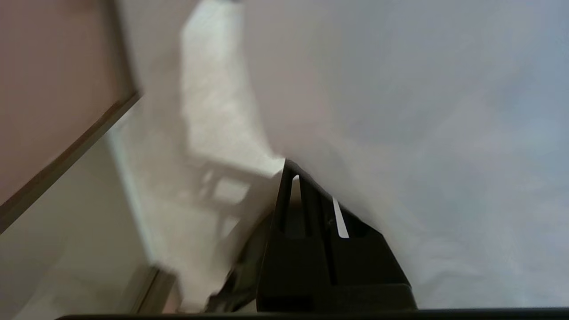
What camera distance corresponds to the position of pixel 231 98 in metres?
0.500

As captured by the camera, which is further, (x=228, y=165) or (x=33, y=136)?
(x=228, y=165)

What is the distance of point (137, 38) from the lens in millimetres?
432

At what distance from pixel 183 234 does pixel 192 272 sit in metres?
0.224

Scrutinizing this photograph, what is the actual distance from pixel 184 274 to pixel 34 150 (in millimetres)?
794

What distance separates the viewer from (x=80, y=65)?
37.8 cm

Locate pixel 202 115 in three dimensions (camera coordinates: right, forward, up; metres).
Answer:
(-0.155, 0.537, 0.091)

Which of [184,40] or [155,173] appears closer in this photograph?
[184,40]

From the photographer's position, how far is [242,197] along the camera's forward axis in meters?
0.700

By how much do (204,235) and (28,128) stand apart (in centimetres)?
57.8

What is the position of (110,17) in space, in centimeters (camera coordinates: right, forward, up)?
(-25.2, 40.9, 21.2)

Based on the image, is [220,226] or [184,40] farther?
[220,226]

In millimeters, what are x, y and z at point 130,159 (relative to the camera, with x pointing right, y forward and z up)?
(-359, 661, 10)

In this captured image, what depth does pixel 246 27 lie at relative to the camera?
1.337ft

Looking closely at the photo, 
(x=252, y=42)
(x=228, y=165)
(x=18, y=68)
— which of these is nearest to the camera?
(x=18, y=68)

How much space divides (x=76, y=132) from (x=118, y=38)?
15.6 cm

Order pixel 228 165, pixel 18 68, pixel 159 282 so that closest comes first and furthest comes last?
pixel 18 68
pixel 228 165
pixel 159 282

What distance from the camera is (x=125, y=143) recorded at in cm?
62.7

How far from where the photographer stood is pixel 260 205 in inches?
27.91

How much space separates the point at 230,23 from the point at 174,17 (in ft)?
0.270

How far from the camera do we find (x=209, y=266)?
955 mm

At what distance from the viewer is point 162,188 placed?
2.350ft

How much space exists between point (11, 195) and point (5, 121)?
9.2 centimetres
